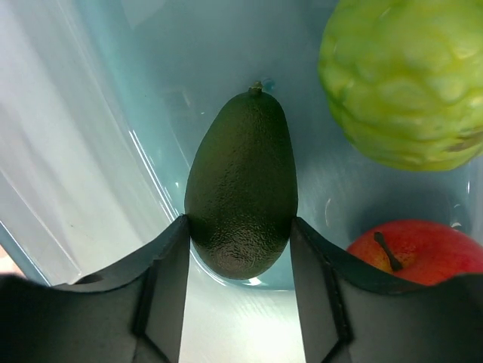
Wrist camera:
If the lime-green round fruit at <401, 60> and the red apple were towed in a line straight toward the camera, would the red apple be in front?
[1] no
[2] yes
[1] no
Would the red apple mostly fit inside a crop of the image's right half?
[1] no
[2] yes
[2] yes
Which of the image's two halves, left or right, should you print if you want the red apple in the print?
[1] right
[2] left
[1] right
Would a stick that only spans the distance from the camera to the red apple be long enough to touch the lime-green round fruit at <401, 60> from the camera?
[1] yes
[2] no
[1] yes
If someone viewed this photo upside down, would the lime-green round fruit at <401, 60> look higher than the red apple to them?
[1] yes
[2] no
[2] no
